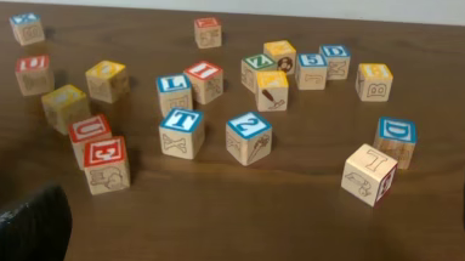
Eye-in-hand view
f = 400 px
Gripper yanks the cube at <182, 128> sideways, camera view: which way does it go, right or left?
right
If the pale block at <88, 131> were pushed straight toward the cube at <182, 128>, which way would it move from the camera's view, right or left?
right
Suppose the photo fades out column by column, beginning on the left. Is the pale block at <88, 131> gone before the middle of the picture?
yes
